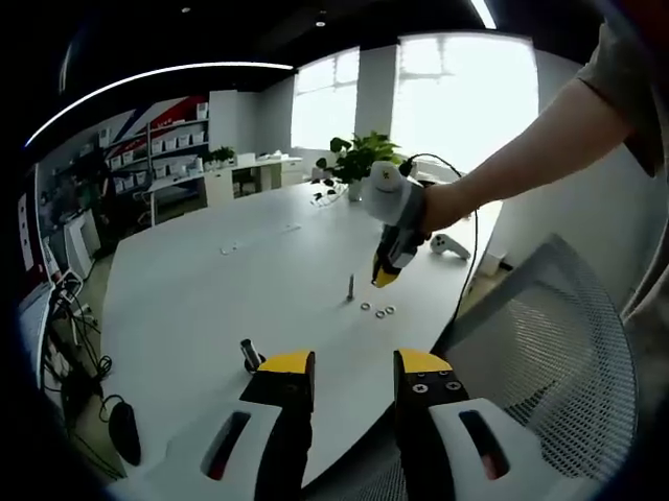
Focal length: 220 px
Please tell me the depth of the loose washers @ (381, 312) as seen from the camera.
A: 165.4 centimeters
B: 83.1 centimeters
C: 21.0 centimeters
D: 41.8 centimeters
D: 41.8 centimeters
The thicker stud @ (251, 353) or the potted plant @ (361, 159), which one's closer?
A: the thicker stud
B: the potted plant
A: the thicker stud
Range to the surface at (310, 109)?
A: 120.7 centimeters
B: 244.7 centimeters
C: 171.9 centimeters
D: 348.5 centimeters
D: 348.5 centimeters
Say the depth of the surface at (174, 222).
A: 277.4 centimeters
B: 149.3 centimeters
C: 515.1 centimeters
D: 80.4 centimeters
D: 80.4 centimeters
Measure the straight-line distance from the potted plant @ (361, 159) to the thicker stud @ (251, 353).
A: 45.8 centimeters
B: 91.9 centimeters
B: 91.9 centimeters
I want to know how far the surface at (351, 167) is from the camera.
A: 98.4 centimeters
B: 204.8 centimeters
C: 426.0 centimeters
A: 98.4 centimeters
